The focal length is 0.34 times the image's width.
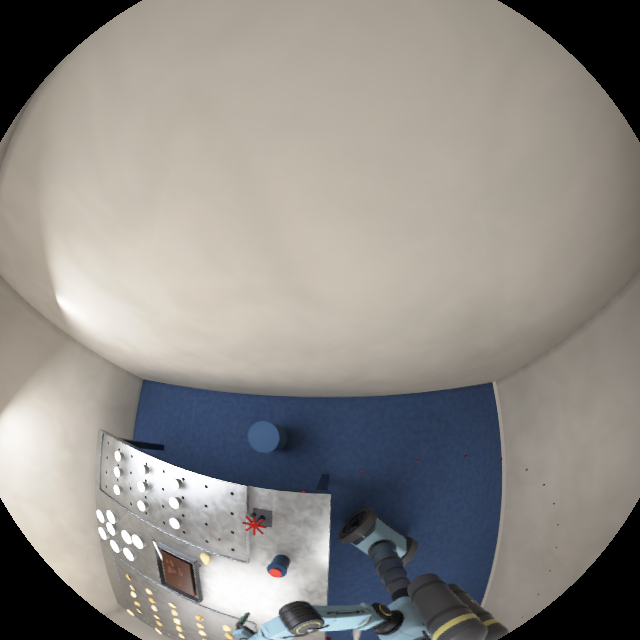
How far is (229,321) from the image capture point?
2.387 ft

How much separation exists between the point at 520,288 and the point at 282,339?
2.908ft

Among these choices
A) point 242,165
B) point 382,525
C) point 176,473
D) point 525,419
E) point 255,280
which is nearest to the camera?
point 242,165

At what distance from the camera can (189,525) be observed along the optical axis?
2.217 feet

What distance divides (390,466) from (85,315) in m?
2.359

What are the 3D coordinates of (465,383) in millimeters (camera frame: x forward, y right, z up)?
(1615, 1298, -566)

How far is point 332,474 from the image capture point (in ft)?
4.872

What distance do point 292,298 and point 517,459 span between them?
7.677ft

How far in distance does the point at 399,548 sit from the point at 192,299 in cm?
189.0

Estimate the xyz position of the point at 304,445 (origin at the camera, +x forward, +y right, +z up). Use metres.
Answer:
(1.629, -0.129, -1.044)

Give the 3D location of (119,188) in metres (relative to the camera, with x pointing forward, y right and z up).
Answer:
(0.261, -0.416, 0.273)

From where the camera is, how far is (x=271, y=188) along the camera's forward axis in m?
0.327

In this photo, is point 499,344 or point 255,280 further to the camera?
point 499,344

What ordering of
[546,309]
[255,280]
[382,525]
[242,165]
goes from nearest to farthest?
1. [242,165]
2. [255,280]
3. [546,309]
4. [382,525]

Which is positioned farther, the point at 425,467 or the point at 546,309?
the point at 425,467

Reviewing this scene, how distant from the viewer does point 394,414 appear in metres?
1.703

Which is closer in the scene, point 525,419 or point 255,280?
point 255,280

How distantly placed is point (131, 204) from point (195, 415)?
2.063 meters

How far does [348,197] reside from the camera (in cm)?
34.3

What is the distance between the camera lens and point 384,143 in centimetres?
25.0

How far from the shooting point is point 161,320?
735 mm

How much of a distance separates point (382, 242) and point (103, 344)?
1.908 m

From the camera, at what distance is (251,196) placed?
33.8cm
